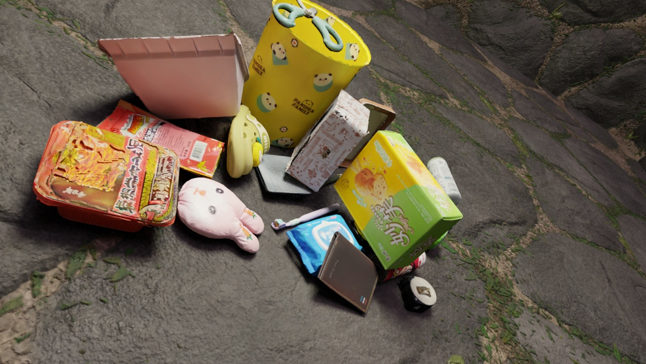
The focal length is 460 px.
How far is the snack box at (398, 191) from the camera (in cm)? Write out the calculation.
Edge pixels: (358, 154), (429, 247)
Actual size ≈ 21.5 cm
Size in the image = sqrt((429 - 358)^2 + (247 - 154)^2) = 117 px
Depth = focal length * actual size / size in the image = 460 * 21.5 / 117 = 84.5 cm
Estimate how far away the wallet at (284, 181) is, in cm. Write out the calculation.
Edge pixels: (255, 168), (312, 192)
Actual size ≈ 12.4 cm
Size in the image = sqrt((312 - 255)^2 + (192 - 168)^2) = 62 px
Depth = focal length * actual size / size in the image = 460 * 12.4 / 62 = 92.0 cm
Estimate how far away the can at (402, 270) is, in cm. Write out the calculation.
Edge pixels: (378, 279), (426, 259)
Actual size ≈ 10.4 cm
Size in the image = sqrt((426 - 378)^2 + (279 - 259)^2) = 52 px
Depth = focal length * actual size / size in the image = 460 * 10.4 / 52 = 92.0 cm
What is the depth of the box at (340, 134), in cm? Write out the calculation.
Edge pixels: (371, 100), (303, 184)
Actual size ≈ 22.7 cm
Size in the image = sqrt((371 - 303)^2 + (184 - 100)^2) = 108 px
Depth = focal length * actual size / size in the image = 460 * 22.7 / 108 = 96.7 cm
